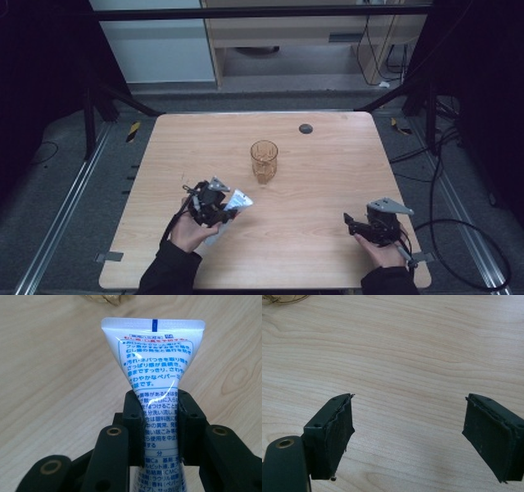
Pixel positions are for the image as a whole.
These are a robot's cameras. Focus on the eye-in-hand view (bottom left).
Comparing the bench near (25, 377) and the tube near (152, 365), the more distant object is the bench.
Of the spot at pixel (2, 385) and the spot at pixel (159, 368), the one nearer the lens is the spot at pixel (159, 368).
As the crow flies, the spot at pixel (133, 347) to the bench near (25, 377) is 0.142 m.
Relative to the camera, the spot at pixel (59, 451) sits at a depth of 0.165 m.
